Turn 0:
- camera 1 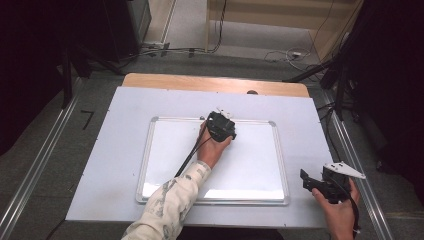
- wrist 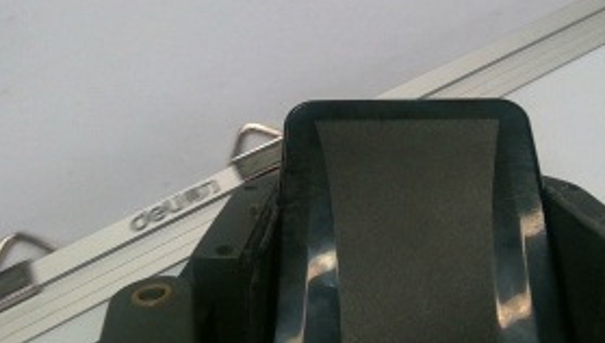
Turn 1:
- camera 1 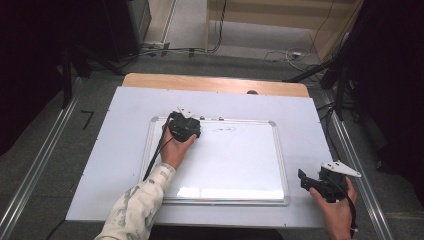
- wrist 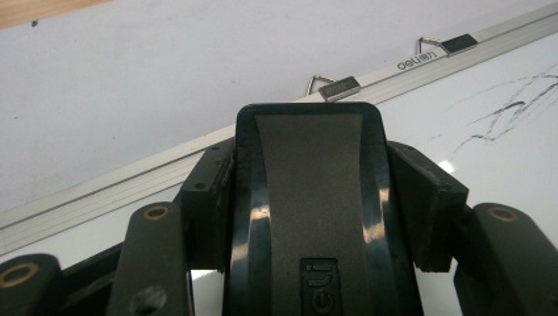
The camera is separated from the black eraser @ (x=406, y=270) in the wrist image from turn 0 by 7.4 cm.
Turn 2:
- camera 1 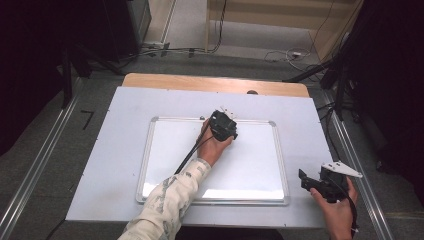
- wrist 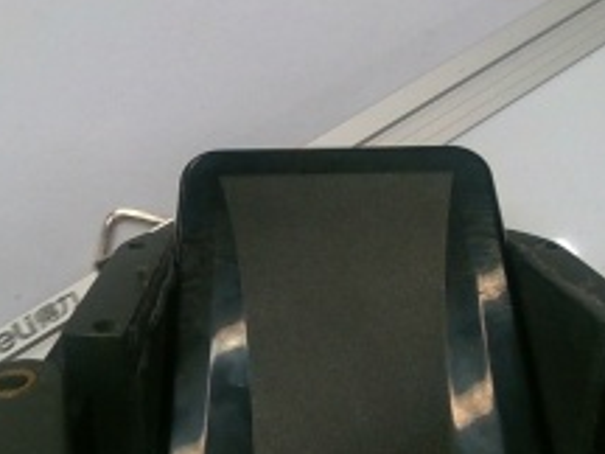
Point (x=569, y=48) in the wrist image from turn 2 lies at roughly 15.7 cm from the camera.
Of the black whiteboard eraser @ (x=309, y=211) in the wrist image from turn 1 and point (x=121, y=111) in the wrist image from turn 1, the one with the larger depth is point (x=121, y=111) in the wrist image from turn 1.
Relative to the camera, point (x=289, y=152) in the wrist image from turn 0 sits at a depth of 9.0 cm.
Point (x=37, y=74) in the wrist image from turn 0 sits 16.7 cm from the camera.
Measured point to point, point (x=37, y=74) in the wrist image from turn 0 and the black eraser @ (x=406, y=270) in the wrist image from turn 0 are 14.6 cm apart.
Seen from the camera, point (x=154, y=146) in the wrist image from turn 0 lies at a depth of 14.5 cm.
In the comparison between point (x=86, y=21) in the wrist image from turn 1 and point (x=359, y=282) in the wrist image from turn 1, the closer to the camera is point (x=359, y=282) in the wrist image from turn 1.
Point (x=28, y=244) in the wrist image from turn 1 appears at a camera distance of 11.0 cm.
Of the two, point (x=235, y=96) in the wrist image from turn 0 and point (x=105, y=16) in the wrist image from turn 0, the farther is point (x=105, y=16) in the wrist image from turn 0.
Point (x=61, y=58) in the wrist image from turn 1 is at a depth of 17.2 cm.
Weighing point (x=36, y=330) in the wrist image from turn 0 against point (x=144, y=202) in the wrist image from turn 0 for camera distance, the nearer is point (x=36, y=330) in the wrist image from turn 0.
